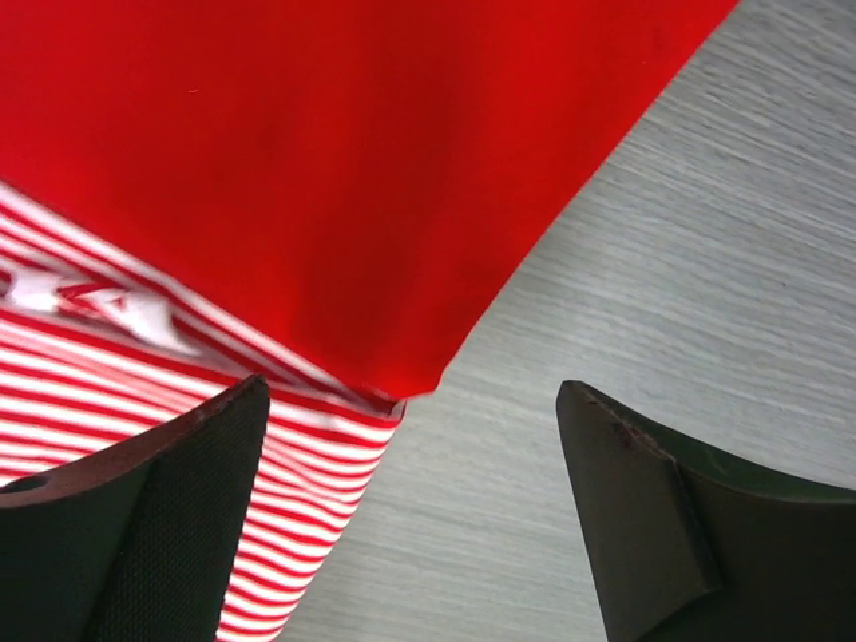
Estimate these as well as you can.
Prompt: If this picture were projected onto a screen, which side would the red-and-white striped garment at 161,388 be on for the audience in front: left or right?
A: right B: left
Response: B

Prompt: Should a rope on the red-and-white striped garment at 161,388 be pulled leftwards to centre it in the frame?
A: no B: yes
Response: A

